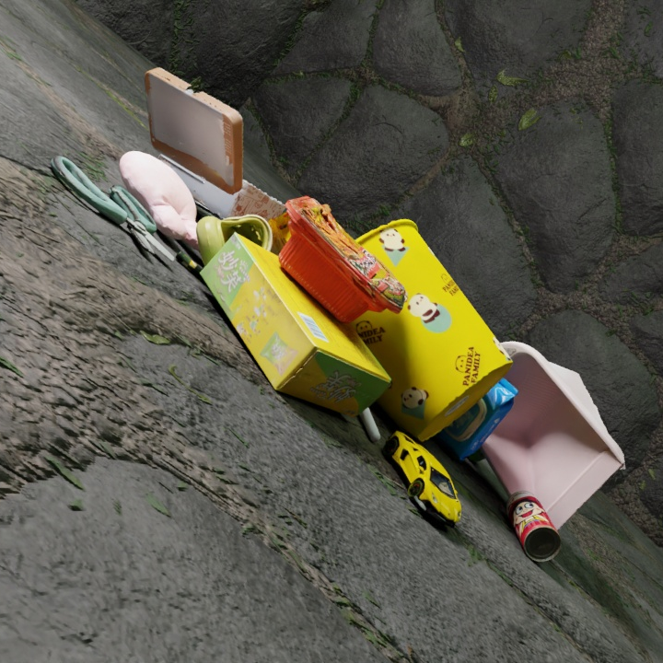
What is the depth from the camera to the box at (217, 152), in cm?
126.3
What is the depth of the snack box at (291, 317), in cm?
99.5
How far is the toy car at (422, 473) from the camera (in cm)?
99.0
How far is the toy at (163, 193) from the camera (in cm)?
110.2
